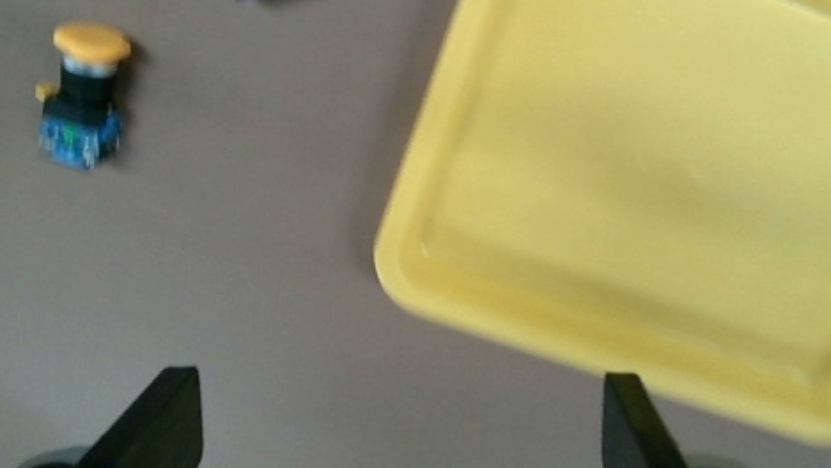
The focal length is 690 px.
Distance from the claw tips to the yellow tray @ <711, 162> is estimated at 11.7 in.
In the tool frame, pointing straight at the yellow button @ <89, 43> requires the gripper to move up.
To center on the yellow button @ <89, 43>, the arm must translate left.
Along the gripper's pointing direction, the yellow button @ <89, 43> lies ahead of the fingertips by 9.1 in.
